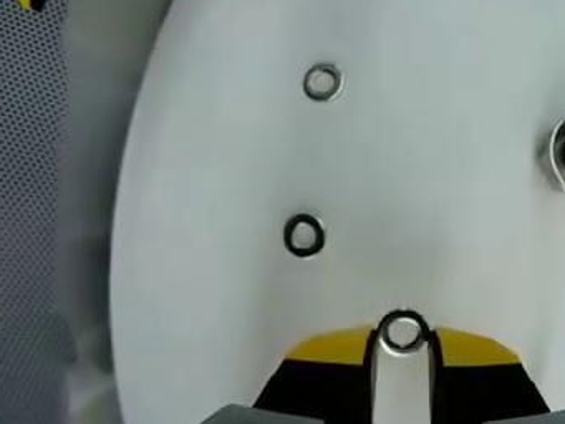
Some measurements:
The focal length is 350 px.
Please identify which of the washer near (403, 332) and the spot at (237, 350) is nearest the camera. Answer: the washer near (403, 332)
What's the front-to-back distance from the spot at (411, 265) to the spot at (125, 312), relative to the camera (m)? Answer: 0.046 m
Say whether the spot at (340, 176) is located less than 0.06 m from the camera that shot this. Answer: no
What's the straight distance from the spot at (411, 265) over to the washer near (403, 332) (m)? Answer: 0.030 m
